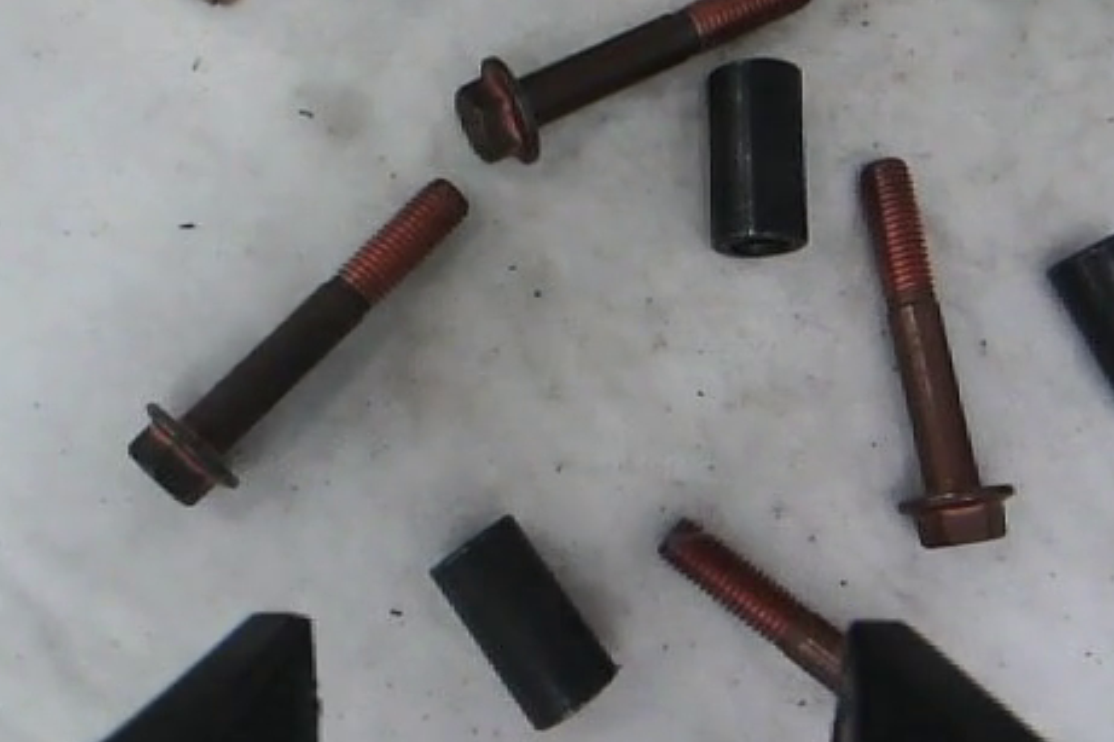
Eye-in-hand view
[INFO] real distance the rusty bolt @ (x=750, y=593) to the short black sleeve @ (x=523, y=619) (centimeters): 4
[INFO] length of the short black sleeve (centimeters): 3
